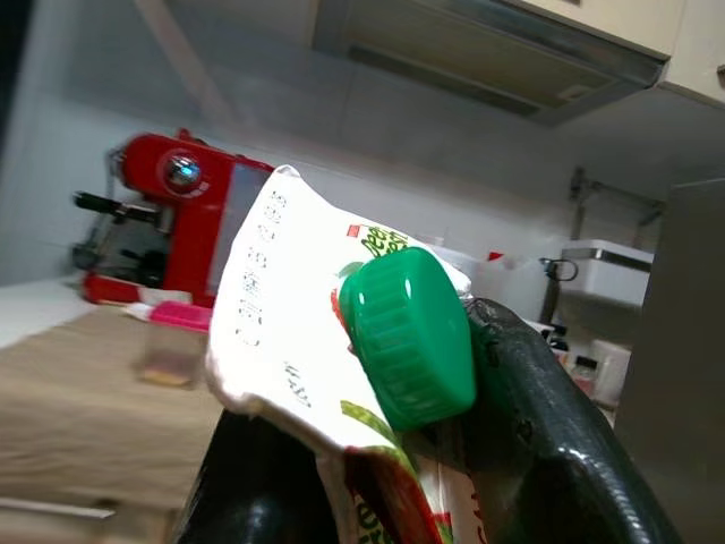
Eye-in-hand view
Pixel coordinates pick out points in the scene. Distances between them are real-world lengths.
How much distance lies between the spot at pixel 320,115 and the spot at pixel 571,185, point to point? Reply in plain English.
The estimated distance from the spot at pixel 571,185 to the spot at pixel 320,115 is 0.611 meters.
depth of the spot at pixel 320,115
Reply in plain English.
By my estimate, the spot at pixel 320,115 is 0.956 meters from the camera.
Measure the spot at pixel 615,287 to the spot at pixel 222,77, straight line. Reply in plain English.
The spot at pixel 222,77 lies at a distance from the spot at pixel 615,287 of about 0.930 meters.
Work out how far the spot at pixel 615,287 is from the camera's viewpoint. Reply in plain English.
The spot at pixel 615,287 lies at roughly 0.966 meters from the camera.
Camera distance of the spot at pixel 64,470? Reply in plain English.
The picture puts the spot at pixel 64,470 at a depth of 0.363 meters.
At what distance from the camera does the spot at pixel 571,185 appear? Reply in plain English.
In this image, the depth of the spot at pixel 571,185 is roughly 1.075 meters.
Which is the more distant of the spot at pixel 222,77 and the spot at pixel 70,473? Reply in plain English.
Given the spot at pixel 222,77 and the spot at pixel 70,473, the farther one from the lens is the spot at pixel 222,77.
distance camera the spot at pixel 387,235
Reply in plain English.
The spot at pixel 387,235 sits 0.105 meters from the camera.
